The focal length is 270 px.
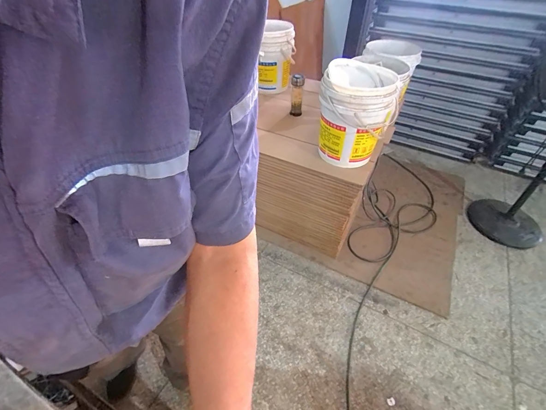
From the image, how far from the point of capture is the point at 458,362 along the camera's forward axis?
1165mm

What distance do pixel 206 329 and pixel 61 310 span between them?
4.95 inches

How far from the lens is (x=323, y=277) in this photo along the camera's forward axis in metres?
1.46

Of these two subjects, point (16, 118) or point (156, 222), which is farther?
point (156, 222)

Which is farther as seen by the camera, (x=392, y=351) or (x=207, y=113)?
(x=392, y=351)

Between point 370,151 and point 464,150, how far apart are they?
61.08 inches

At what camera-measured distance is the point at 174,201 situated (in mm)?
202

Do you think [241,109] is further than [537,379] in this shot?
No

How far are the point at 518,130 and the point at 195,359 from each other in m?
2.47

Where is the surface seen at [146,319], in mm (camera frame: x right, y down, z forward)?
(-157, 142, 338)

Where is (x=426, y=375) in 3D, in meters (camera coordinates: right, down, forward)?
(0.639, 0.710, 1.136)

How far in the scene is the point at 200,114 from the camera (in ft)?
0.69

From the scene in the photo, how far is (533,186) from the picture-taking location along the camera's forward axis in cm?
179.8

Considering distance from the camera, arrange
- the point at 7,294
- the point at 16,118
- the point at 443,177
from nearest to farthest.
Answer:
1. the point at 16,118
2. the point at 7,294
3. the point at 443,177

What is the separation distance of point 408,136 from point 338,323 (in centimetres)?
184.6

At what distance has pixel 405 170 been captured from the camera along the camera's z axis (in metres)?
2.10

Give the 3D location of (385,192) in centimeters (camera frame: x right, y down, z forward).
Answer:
(79.2, -8.6, 192.2)

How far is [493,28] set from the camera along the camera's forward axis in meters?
1.85

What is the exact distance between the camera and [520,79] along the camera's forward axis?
167.3 centimetres

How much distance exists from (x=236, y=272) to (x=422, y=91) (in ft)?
8.09

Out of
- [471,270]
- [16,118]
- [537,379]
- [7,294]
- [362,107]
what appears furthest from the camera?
[471,270]

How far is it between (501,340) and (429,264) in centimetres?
43.2

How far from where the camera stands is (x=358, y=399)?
1.07 m
